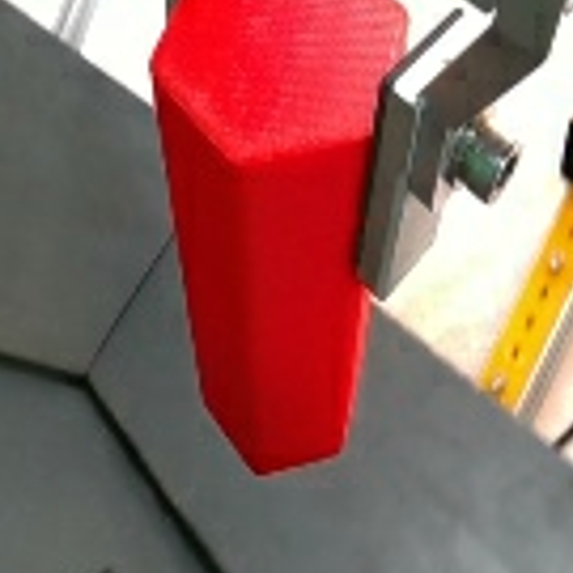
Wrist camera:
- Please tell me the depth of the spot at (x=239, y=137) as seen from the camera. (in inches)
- 4.5 inches
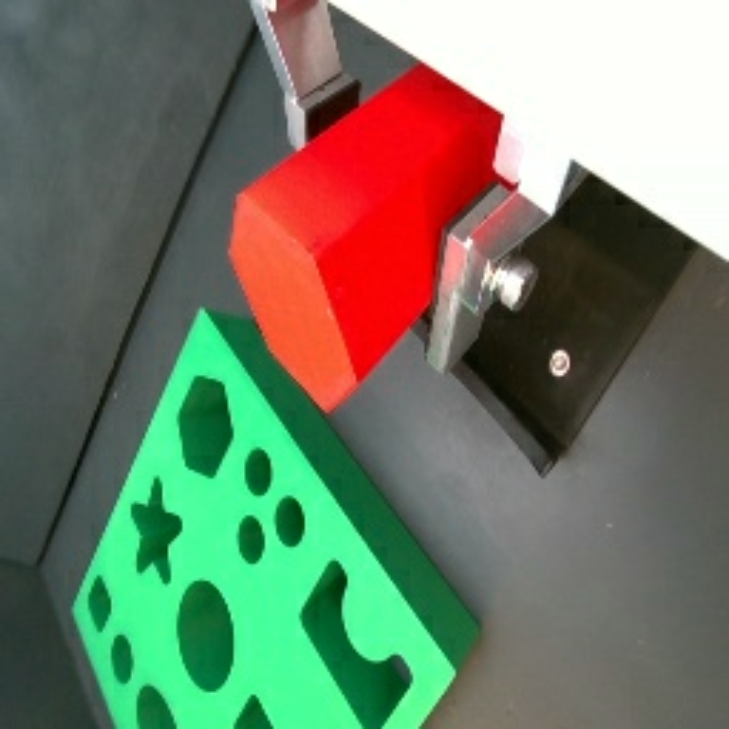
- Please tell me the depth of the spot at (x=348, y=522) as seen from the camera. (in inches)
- 9.4 inches
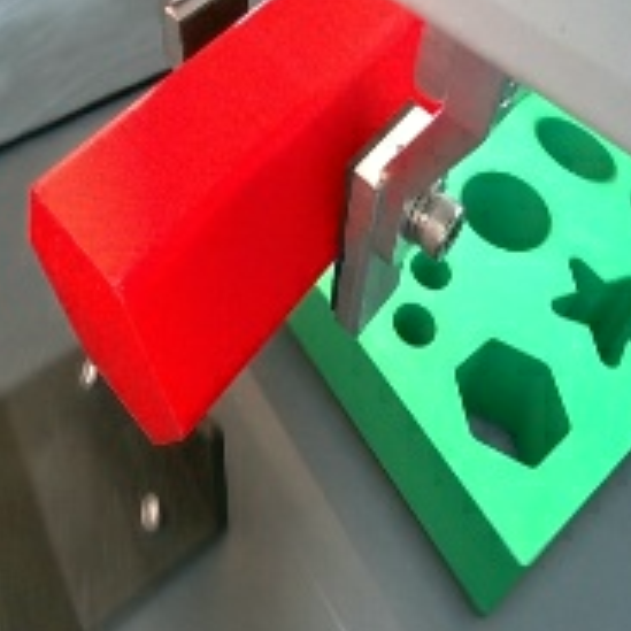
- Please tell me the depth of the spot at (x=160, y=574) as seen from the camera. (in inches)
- 9.7 inches
